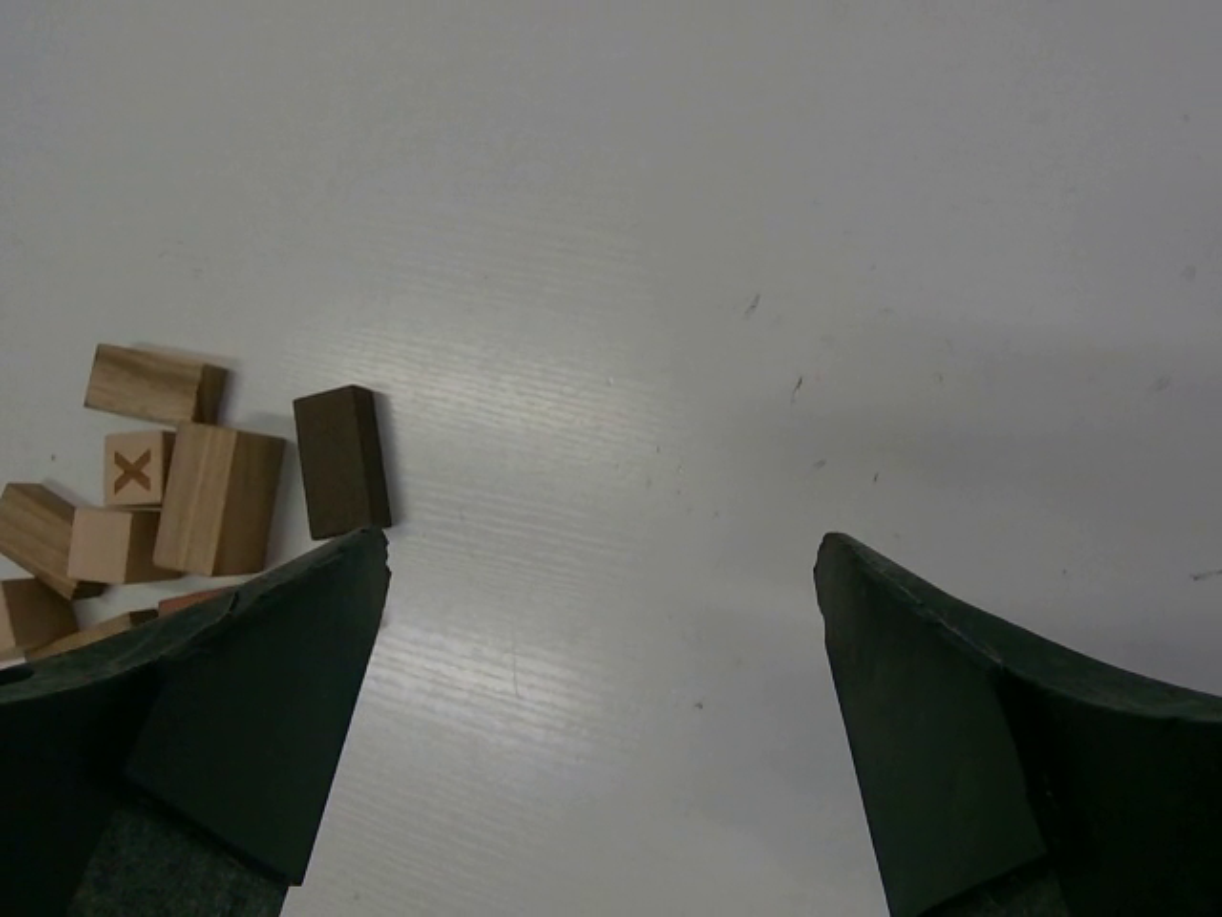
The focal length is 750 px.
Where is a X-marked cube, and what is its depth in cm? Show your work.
Location: (138, 457)
Edges: (139, 432), (139, 505)
Apparent size = 505 − 432 = 73 px
Real size ≈ 3.0 cm
Depth = focal length × real size / apparent size = 750 × 3.0 / 73 = 30.8 cm
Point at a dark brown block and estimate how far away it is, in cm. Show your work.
Location: (337, 421)
Edges: (303, 467), (380, 456)
Apparent size = √((380 − 303)² + (467 − 456)²) = 78 px
Real size ≈ 3.2 cm
Depth = focal length × real size / apparent size = 750 × 3.2 / 78 = 30.8 cm
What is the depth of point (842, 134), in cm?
28.4
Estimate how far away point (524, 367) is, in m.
0.304
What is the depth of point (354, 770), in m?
0.305
